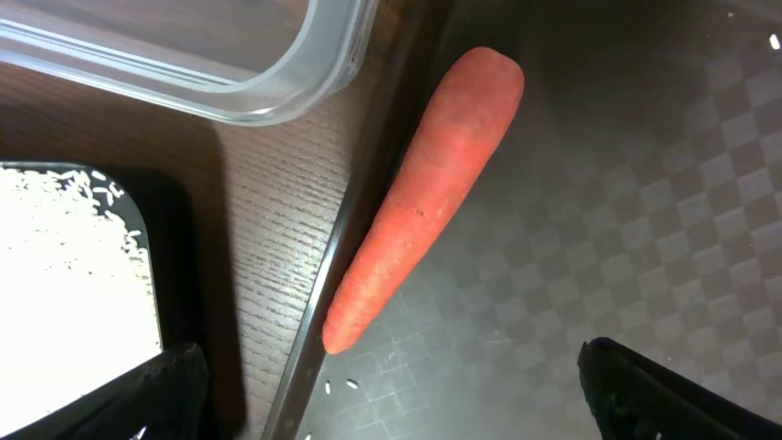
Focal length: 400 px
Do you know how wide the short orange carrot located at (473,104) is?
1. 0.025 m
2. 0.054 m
1

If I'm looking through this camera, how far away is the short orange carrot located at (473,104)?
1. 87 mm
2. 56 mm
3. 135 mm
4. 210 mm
3

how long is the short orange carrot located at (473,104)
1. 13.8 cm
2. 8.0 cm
1

